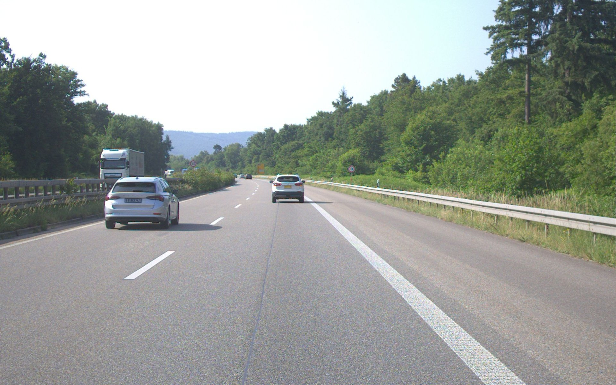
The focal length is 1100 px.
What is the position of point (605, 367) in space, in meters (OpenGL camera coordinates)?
(2.45, -1.45, -8.98)

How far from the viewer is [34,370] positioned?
8694mm

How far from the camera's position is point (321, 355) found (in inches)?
374

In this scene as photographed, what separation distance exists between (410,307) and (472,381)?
15.0ft

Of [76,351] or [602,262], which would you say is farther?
[602,262]

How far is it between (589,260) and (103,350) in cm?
1248

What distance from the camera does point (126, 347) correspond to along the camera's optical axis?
9.88 m

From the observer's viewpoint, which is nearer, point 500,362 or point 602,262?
point 500,362

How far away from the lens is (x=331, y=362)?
9171 mm

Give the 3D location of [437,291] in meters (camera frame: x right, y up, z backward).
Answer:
(1.77, -1.37, -14.81)

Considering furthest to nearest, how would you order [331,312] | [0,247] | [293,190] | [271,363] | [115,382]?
[293,190], [0,247], [331,312], [271,363], [115,382]

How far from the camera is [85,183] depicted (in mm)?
39529

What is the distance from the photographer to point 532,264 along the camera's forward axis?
19446mm

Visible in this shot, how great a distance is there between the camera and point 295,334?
35.1ft

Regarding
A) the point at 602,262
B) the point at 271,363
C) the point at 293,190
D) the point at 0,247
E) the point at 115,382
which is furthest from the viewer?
the point at 293,190

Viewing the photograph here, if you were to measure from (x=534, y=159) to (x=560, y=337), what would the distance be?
41935 mm

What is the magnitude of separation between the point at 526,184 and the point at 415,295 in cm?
3859

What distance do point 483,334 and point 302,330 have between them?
180cm

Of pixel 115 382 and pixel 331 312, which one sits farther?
pixel 331 312

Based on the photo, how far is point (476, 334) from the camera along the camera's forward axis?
1085 cm

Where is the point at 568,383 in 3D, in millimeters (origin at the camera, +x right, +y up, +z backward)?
(1989, -1465, -8335)

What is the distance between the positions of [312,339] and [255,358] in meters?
1.14

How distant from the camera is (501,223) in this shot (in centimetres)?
3038
